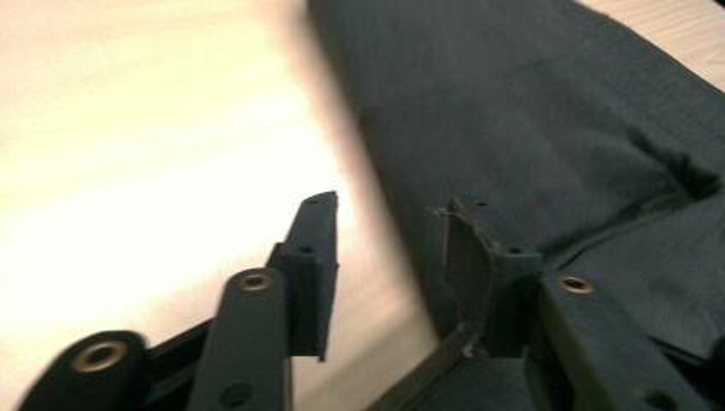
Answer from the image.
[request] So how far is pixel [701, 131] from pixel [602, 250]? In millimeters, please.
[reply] About 157 mm apart.
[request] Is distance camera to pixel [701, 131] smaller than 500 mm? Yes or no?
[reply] yes
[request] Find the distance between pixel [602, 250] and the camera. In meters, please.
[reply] The camera is 0.19 m from pixel [602, 250].
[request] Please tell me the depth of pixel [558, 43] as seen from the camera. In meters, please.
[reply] Approximately 0.29 m.
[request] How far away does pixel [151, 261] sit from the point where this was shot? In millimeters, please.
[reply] I'd say 146 mm.
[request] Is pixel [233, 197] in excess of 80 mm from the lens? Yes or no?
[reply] yes
